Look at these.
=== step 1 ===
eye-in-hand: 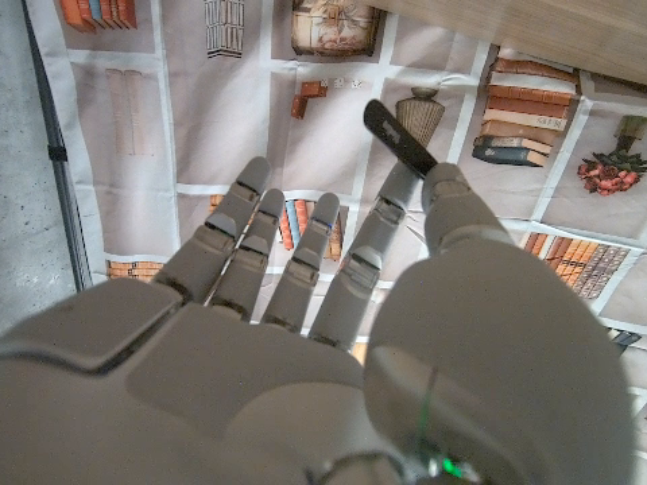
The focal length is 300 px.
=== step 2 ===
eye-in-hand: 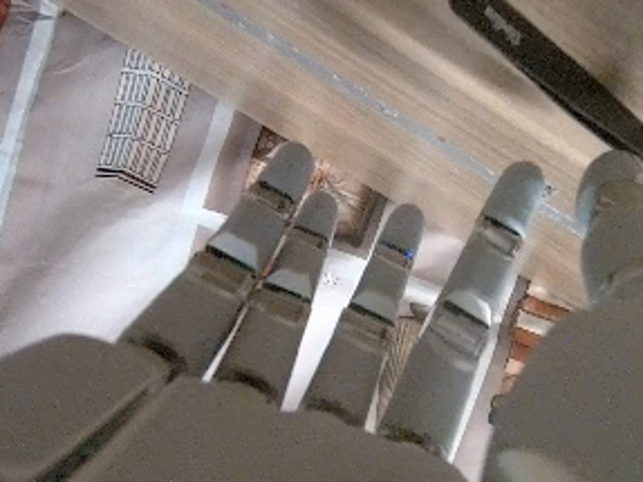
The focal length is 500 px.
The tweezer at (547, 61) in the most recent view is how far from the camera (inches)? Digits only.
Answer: 5.1
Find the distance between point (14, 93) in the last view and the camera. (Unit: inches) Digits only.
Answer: 21.1
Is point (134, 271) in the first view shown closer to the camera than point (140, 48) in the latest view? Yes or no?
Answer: No
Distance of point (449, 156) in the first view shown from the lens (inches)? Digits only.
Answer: 20.8
